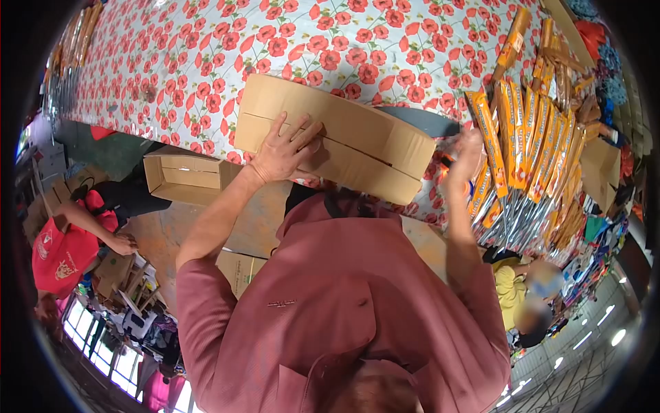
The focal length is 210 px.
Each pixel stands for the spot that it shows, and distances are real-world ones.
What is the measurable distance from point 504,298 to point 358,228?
108.9cm

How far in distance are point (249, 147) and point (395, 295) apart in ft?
1.243

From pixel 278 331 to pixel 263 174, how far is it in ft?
0.992

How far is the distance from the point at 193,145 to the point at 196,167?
1.086 ft

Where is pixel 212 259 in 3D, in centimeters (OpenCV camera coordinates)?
(-20.6, 9.4, 29.6)

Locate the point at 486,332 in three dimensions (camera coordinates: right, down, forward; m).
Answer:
(0.178, 0.156, 0.170)

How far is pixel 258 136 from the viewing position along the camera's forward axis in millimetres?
389

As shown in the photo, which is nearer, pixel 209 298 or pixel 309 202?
pixel 209 298

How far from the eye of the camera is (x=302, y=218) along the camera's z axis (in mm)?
484

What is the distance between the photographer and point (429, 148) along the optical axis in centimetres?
42.1

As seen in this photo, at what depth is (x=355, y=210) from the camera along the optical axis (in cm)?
48.5

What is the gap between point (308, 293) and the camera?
0.797 feet

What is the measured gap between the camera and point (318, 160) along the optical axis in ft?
1.405

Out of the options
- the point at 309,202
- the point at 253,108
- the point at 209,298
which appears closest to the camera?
the point at 209,298

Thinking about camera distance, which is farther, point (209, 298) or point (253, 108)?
point (253, 108)

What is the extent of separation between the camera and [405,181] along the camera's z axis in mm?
450

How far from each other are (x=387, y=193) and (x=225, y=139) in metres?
0.444

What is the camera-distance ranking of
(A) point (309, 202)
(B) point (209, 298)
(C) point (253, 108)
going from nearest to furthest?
(B) point (209, 298), (C) point (253, 108), (A) point (309, 202)

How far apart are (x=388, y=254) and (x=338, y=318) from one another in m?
0.118

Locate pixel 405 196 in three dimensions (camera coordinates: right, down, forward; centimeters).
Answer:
(15.6, -1.5, 46.9)

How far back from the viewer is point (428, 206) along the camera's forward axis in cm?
62.8

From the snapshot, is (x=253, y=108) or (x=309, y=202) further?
(x=309, y=202)

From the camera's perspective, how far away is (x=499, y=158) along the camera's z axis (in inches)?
18.18
